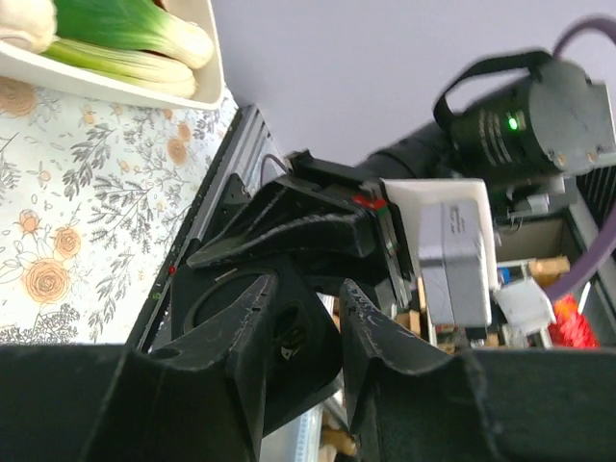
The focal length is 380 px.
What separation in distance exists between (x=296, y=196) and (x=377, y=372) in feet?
0.594

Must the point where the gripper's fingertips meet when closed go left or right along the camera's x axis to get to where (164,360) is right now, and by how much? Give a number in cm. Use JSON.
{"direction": "left", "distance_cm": 2.4}

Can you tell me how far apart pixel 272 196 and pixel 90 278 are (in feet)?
0.798

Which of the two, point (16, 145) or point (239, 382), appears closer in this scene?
point (239, 382)

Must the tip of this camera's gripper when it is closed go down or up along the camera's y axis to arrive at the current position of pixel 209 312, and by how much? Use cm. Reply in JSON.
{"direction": "down", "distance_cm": 2.2}

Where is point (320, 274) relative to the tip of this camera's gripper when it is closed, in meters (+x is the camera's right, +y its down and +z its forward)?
(0.008, 0.004, 0.064)

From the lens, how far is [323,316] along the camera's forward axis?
16.4 centimetres

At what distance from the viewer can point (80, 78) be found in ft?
0.994

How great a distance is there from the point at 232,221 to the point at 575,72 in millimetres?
208

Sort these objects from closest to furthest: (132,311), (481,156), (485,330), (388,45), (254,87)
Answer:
(485,330), (481,156), (132,311), (388,45), (254,87)

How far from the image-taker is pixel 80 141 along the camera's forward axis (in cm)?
38.6

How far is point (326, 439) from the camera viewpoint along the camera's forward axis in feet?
3.352

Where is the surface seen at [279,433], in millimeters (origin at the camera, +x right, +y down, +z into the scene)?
(-55, 370, 693)

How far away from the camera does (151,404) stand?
0.039m

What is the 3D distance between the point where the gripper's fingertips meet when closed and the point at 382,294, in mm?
66

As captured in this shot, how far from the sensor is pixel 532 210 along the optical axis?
270 mm

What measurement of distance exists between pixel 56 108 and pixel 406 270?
0.373 m

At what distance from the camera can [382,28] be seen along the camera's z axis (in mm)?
657

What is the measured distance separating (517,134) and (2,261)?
1.243ft

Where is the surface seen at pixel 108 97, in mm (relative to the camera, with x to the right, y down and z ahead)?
(-213, -145, 393)

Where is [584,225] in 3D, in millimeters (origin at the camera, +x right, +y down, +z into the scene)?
(3326, -106, 4483)

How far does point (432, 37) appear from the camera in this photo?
65.9 centimetres

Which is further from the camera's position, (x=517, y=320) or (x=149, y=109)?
(x=149, y=109)

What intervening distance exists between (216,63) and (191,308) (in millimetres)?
427

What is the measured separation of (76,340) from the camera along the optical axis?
13.87 inches

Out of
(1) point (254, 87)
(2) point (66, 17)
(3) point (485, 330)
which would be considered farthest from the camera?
(1) point (254, 87)
